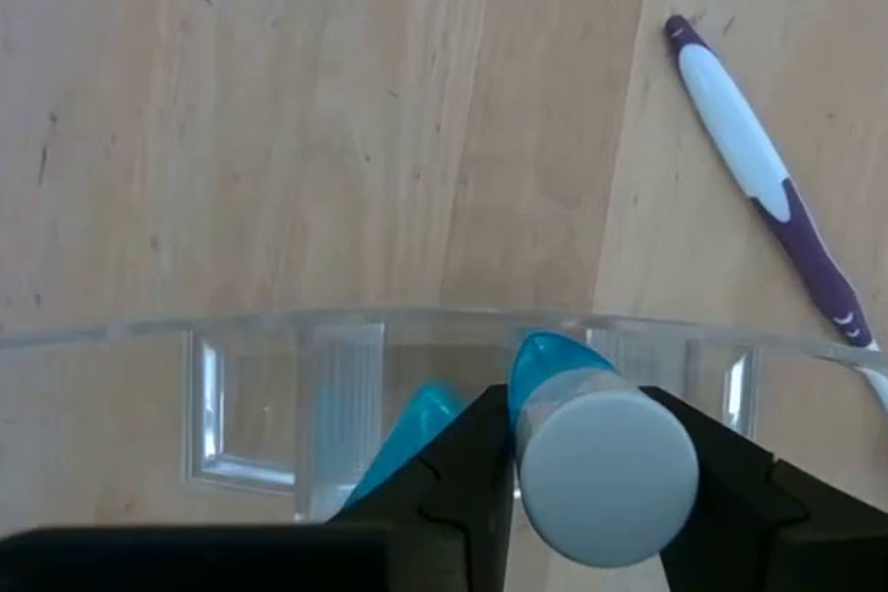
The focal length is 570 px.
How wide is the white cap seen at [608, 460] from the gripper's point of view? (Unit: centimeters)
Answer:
2.3 centimeters
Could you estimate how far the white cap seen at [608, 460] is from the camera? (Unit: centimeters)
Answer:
7.3 centimeters
